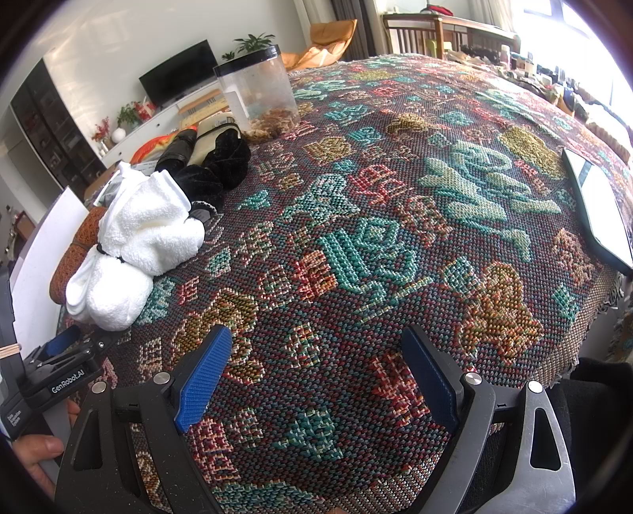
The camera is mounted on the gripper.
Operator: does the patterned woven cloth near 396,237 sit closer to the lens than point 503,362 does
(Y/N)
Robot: N.
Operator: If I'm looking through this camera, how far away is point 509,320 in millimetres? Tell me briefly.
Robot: Its depth is about 104 millimeters.
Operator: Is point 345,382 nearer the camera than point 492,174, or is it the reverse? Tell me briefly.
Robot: Point 345,382.
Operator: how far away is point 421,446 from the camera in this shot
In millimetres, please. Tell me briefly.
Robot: The camera is 83 millimeters from point 421,446.
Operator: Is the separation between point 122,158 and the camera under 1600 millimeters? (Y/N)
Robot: N.
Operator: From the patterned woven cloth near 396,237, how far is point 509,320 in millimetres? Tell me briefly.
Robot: Estimated: 91 millimeters.
